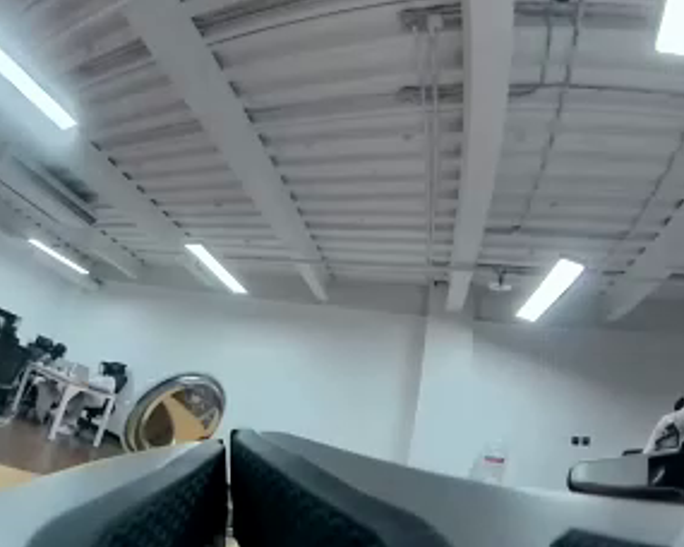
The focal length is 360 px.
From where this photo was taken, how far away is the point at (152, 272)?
~4.90 meters

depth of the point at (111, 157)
~2.86 meters

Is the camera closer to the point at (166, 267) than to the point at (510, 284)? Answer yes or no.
no

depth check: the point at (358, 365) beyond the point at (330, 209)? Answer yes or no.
yes

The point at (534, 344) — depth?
~4.04 meters

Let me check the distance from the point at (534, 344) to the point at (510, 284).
~1.16 meters

